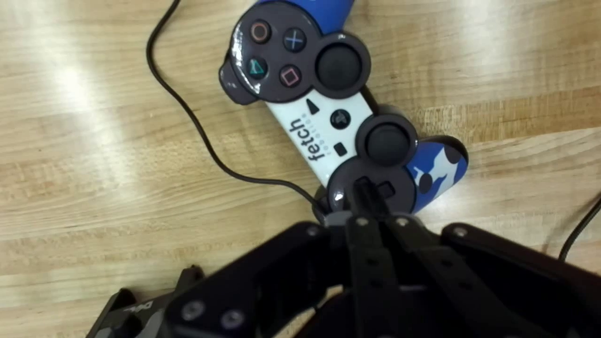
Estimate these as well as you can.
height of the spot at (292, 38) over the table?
0.048 meters
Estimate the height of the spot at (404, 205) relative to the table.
0.052 meters
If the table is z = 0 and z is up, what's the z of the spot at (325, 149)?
0.043 meters
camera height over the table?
0.222 meters
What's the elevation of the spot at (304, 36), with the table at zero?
0.049 meters
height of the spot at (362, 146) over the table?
0.050 meters
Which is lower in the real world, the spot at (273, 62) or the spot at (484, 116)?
the spot at (484, 116)
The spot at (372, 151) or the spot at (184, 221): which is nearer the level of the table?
the spot at (184, 221)
